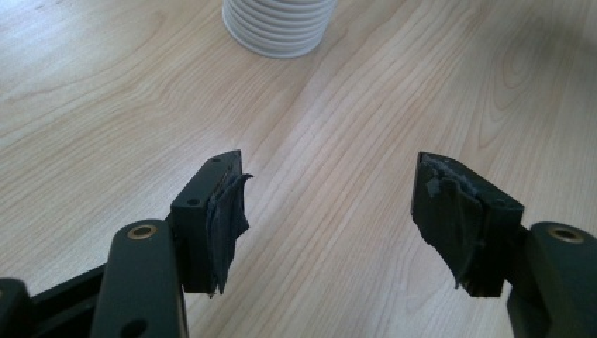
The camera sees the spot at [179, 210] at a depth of 69 millimetres.
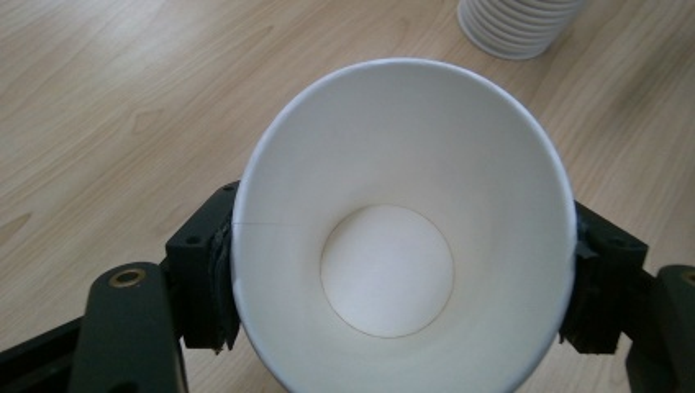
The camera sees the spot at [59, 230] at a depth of 177 millimetres.
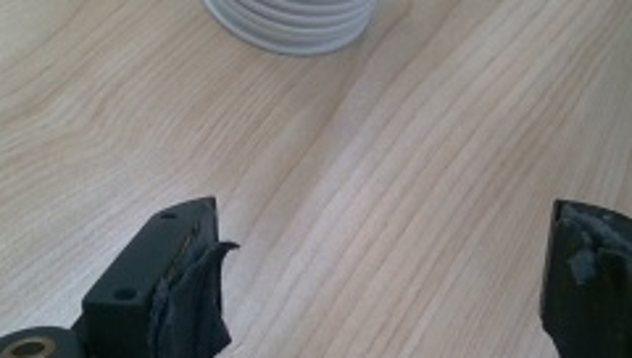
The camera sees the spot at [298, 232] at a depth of 186 millimetres.
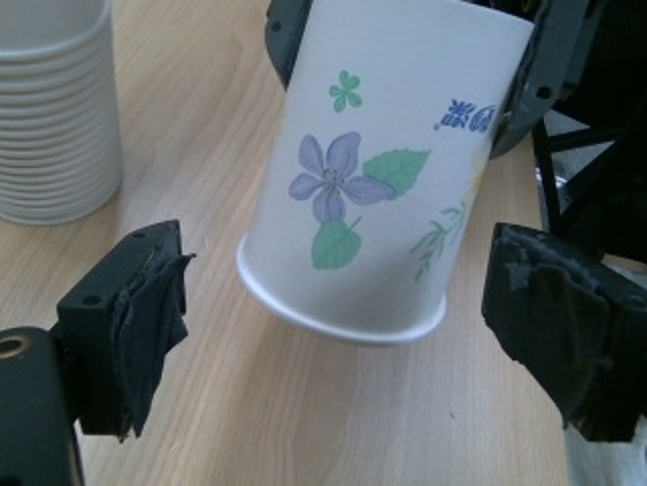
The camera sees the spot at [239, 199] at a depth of 249 millimetres.
